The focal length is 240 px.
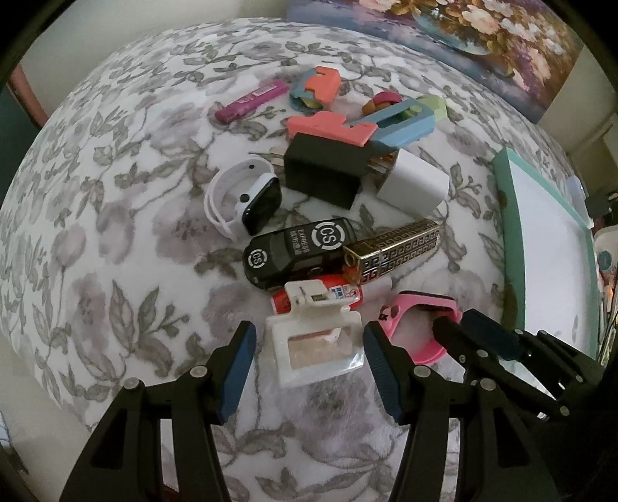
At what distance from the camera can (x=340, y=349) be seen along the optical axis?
11.3 centimetres

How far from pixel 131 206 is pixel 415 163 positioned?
223 millimetres

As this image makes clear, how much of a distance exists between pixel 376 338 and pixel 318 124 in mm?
151

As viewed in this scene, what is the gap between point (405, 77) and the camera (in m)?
0.229

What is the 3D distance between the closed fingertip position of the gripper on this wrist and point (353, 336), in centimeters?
2.9

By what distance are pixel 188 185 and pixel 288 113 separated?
11.3 cm

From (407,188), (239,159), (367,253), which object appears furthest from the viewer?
(239,159)

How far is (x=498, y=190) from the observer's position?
7.45 inches

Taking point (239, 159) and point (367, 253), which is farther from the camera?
point (239, 159)

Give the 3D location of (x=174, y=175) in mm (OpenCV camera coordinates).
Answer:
(-112, -75, 165)

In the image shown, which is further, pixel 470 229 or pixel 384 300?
pixel 470 229

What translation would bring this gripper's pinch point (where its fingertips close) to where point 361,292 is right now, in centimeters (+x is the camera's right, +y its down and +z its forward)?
(3.2, -1.9, 0.6)

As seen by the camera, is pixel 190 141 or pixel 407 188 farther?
pixel 190 141

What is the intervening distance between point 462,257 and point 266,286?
158mm

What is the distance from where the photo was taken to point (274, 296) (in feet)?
0.432

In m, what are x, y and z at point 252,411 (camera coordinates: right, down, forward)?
(-0.036, 0.094, 0.129)

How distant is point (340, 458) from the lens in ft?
0.404

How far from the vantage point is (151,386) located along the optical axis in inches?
2.68

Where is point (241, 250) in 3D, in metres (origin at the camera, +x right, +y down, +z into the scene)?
(-0.045, -0.010, 0.155)

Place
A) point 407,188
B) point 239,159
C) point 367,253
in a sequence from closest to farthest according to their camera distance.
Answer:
point 367,253, point 407,188, point 239,159

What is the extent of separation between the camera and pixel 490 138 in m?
0.218

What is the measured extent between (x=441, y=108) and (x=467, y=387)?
20.6cm

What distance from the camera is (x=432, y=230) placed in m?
0.146

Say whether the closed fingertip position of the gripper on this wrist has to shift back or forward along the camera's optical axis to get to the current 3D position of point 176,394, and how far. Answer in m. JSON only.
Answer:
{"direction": "back", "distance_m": 0.069}

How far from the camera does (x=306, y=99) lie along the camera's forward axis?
18.2cm

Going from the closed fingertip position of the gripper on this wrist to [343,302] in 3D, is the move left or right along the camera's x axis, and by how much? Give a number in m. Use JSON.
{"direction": "right", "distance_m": 0.018}

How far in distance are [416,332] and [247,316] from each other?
0.116 m
